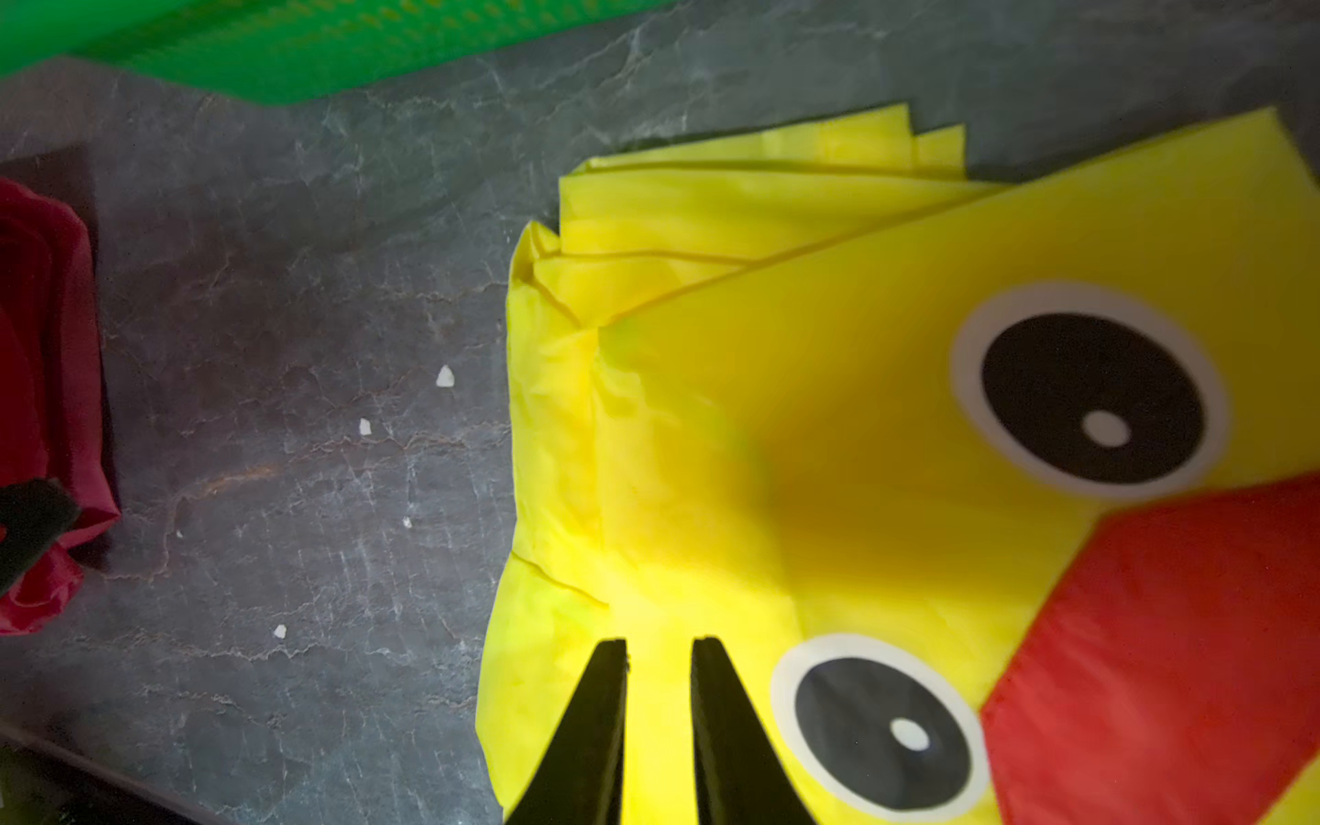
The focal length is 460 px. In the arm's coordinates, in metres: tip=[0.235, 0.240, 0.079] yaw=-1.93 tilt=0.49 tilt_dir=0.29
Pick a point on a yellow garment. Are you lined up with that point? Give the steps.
Yellow garment: at (763, 485)
Going straight down, the gripper lands at: (705, 568)
Offset right in the picture ≈ 0.017 m
Offset up in the picture ≈ 0.026 m
Picture right, in the arm's axes = (cos(yaw), sin(yaw)) = (cos(-1.93), sin(-1.93)) = (-0.352, -0.936)
Picture up, in the arm's axes = (-sin(yaw), cos(yaw)) = (0.936, -0.352)
Move = offset right × picture right + offset up × picture up = 0.017 × (-0.352, -0.936) + 0.026 × (0.936, -0.352) = (0.018, -0.025) m
New position = tip + move = (0.235, 0.240) + (0.018, -0.025) = (0.253, 0.215) m
Length of the move = √(0.018² + (-0.025)²) = 0.031 m
Lined up (within 0.02 m)? 0.031 ≥ 0.02, so no
